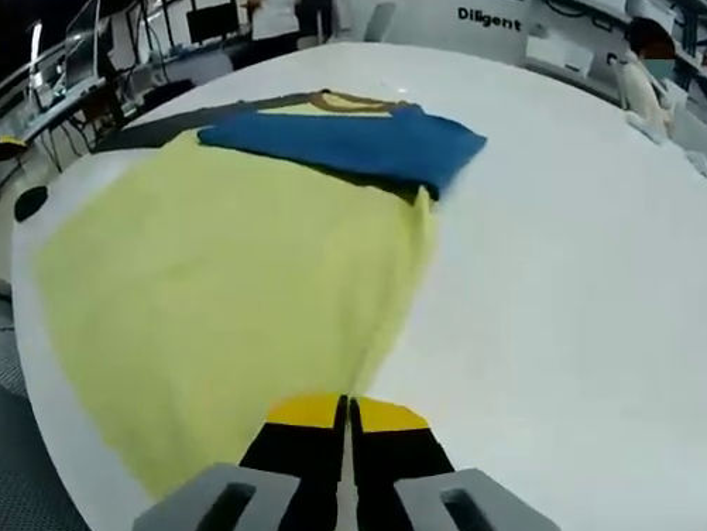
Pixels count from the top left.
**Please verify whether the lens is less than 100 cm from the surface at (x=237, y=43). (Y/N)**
N

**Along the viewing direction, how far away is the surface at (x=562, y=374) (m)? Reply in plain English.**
Looking through the camera, the surface at (x=562, y=374) is about 0.119 m away.

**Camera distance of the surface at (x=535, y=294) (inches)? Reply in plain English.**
The distance between the lens and the surface at (x=535, y=294) is 6.0 in.

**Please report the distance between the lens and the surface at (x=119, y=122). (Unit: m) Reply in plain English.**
The camera sees the surface at (x=119, y=122) at a depth of 0.589 m.

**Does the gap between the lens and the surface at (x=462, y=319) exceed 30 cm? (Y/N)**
N

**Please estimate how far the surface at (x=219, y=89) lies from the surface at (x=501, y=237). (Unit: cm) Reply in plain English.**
The straight-line distance between the surface at (x=219, y=89) and the surface at (x=501, y=237) is 61.3 cm.

